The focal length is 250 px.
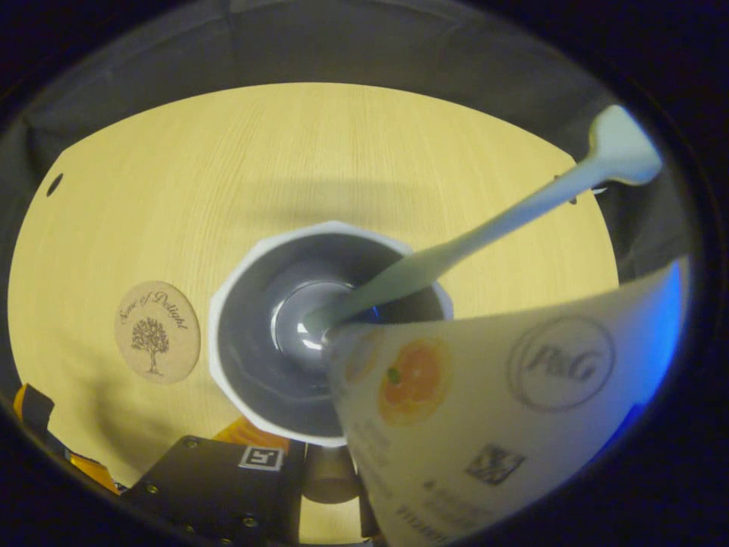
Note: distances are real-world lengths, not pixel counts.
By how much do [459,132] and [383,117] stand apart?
0.313 ft

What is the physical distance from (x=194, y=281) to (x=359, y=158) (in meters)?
0.179

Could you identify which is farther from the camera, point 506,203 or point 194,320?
point 506,203

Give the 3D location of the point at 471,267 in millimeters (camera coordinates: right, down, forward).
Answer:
(88, -6, 185)

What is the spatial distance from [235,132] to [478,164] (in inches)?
10.04

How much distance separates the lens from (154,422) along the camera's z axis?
0.106m

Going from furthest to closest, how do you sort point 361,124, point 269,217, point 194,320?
point 361,124 > point 269,217 > point 194,320

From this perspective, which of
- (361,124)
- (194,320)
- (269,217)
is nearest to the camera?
(194,320)

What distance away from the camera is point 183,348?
0.130m

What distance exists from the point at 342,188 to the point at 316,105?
0.143 meters

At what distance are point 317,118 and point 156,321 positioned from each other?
0.262 meters

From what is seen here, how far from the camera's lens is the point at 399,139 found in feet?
0.685

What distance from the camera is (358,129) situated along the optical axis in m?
0.204

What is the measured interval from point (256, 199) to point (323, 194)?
53mm

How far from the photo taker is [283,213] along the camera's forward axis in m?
0.171

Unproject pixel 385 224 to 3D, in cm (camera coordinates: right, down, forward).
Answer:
(1.7, -4.2, 18.1)

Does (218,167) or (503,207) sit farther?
(503,207)

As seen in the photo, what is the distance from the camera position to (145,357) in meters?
0.119

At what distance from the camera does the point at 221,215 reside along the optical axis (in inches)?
6.30

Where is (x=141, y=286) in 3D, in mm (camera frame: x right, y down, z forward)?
(-173, 10, 131)

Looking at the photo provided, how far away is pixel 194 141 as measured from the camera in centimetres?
17.0

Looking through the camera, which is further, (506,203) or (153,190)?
(506,203)

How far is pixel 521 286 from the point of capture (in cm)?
19.1
